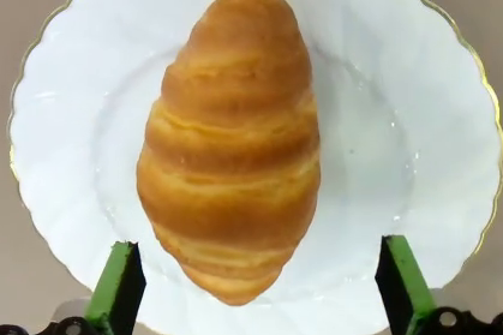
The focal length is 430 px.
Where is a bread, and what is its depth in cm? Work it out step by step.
Pixel: (228, 169)
Endpoints: (147, 120), (318, 160)
Apparent size = √((318 - 147)² + (160 - 120)²) = 176 px
Real size ≈ 6.0 cm
Distance from the camera = focal length × real size / apparent size = 430 × 6.0 / 176 = 14.7 cm
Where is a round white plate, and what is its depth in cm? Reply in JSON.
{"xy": [406, 101], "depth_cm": 15.6}
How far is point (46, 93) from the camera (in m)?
0.168
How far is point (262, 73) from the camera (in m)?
0.129
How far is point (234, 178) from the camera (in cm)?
13.6
